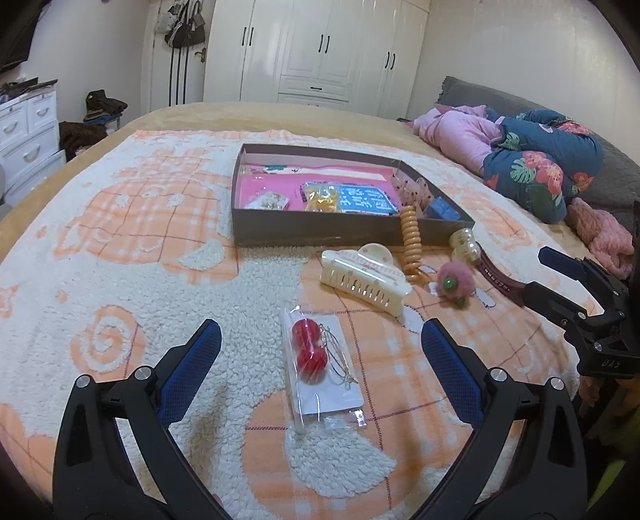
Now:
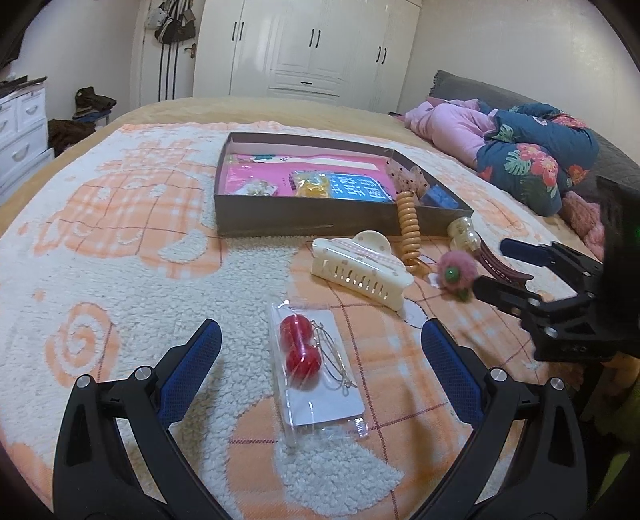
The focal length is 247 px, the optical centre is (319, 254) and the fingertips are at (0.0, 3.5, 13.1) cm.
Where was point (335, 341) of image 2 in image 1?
[340, 342]
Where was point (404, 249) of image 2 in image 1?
[406, 260]
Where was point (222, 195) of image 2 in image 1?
[239, 209]
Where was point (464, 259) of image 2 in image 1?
[461, 269]
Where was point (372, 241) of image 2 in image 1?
[375, 252]
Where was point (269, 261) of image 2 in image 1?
[281, 270]
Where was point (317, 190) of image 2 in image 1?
[327, 203]
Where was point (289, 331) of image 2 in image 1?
[299, 333]
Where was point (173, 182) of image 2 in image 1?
[190, 192]
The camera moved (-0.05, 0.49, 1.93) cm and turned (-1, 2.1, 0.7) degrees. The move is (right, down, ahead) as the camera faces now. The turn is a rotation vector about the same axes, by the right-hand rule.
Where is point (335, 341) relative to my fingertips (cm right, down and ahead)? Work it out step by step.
In image 1: (340, 342)
Lens distortion: small
Corrected for the turn = (340, 342) rotated by (1, -2.1, -0.7) degrees = (332, 337)
Parallax in y = 337 - 341 = -4 px, too small to triangulate
Depth ≈ 13.4 cm
Right of the camera ≈ 0.9 cm
Down from the camera ≈ 4.9 cm
Offset = (right, down, depth) - fingertips = (0.9, 4.9, 13.4) - (0.0, 3.5, 13.1) = (0.9, 1.4, 0.3) cm
Between the fingers? maybe
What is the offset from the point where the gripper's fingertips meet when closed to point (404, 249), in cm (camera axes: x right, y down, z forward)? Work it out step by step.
In image 1: (406, 260)
Lens distortion: small
Corrected for the turn = (406, 260) rotated by (1, -2.1, -0.7) degrees = (396, 255)
Parallax in x = 396 - 404 = -8 px, too small to triangulate
Depth ≈ 20.9 cm
Right of the camera ≈ 7.5 cm
Down from the camera ≈ -0.5 cm
Offset = (right, down, depth) - fingertips = (7.5, -0.5, 20.9) - (0.0, 3.5, 13.1) = (7.5, -4.0, 7.8) cm
Between the fingers? no
